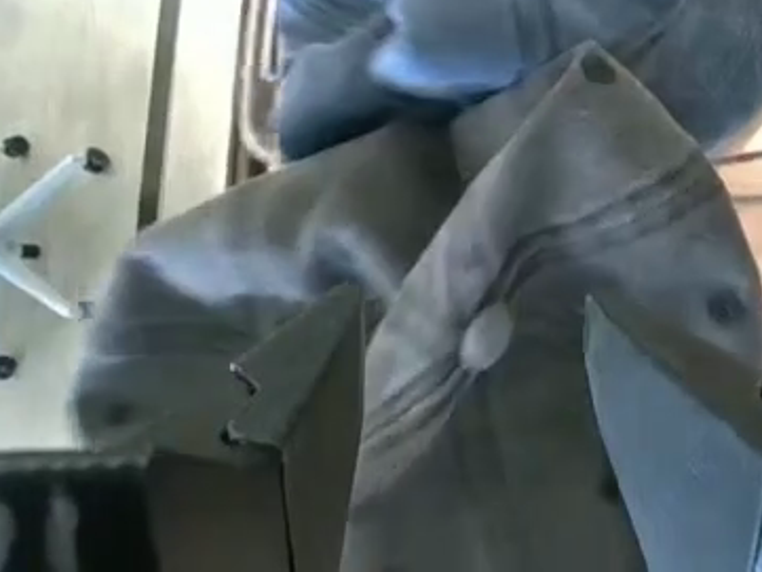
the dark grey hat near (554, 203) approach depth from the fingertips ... 7.6 cm.
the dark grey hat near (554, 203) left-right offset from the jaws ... 2.5 cm right.
